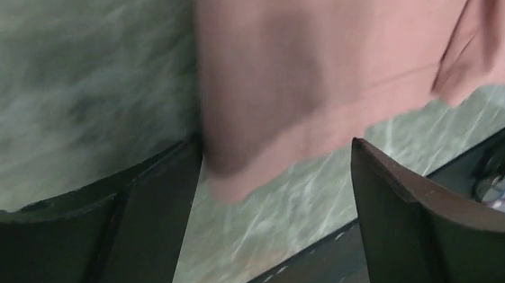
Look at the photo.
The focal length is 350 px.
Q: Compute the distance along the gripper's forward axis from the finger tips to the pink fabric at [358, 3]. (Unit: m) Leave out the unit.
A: 0.061
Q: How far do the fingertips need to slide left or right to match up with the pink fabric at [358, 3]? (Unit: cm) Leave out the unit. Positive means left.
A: -3.9
